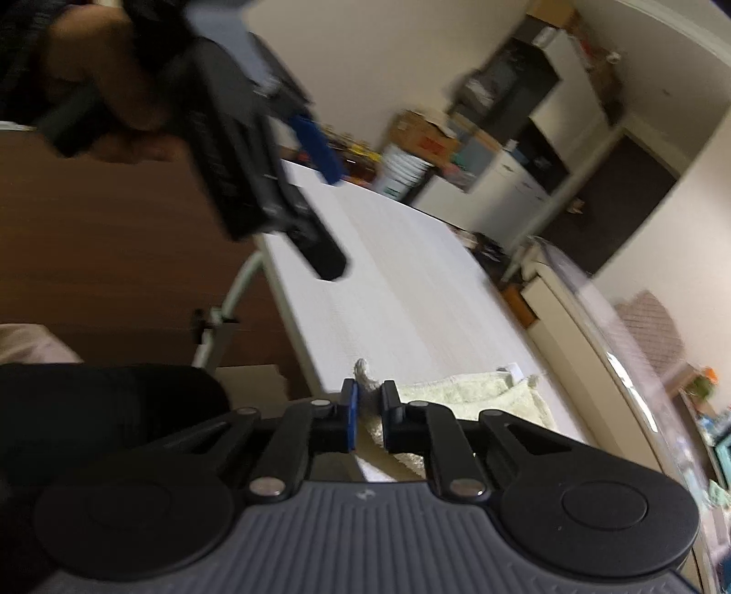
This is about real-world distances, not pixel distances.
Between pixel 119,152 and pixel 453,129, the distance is 280.4 cm.
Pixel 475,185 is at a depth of 252.2 cm.
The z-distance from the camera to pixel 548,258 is 47.0 cm.
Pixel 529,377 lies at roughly 33.3 cm from the camera.
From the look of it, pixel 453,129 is 243.5 cm from the camera.
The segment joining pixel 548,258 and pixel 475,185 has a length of 232.0 cm.
